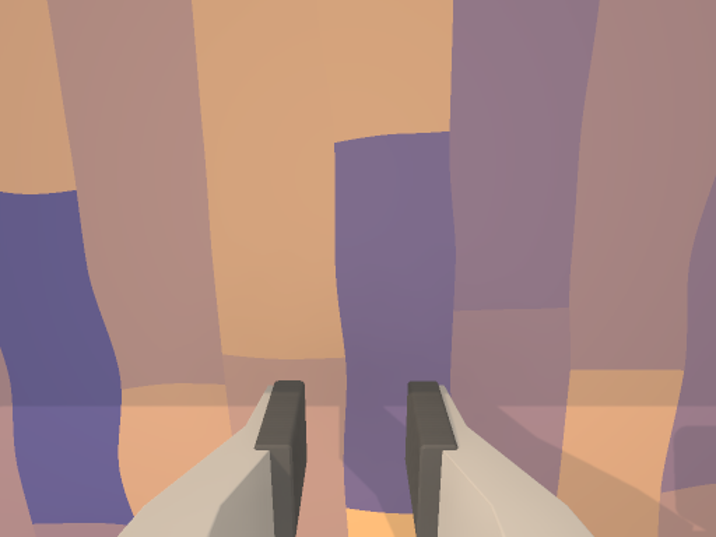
How much distance separates the camera from the spot at pixel (299, 227)?
(A) 0.26 meters
(B) 0.13 meters
(C) 0.07 meters
(D) 0.50 meters
(B) 0.13 meters

The spot at pixel (404, 185) to the spot at pixel (333, 463), how far?
(A) 0.05 meters
(B) 0.09 meters
(B) 0.09 meters

The spot at pixel (160, 413) vs the spot at pixel (353, 122): is the first one farther from the camera?
(A) No
(B) Yes
(B) Yes

How far from the spot at pixel (557, 290) is the spot at pixel (164, 126)?
(A) 0.03 meters
(B) 0.06 meters
(C) 0.11 meters
(D) 0.01 meters
(C) 0.11 meters

